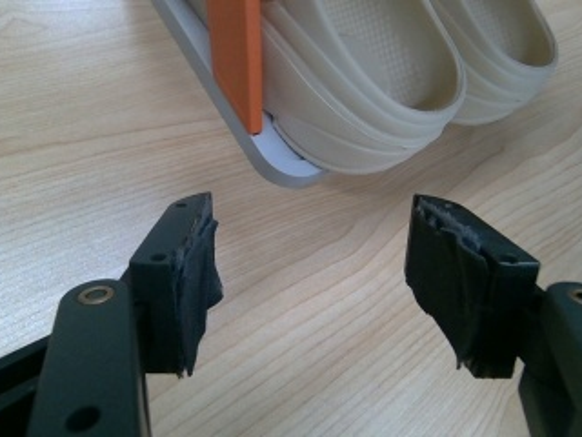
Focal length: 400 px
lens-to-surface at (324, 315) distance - 186 millimetres
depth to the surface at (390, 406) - 183 millimetres
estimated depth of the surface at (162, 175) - 179 millimetres
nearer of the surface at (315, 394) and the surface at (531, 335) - the surface at (531, 335)
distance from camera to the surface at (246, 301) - 174 millimetres
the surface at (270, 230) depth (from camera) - 191 millimetres
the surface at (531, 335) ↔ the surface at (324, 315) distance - 119 millimetres
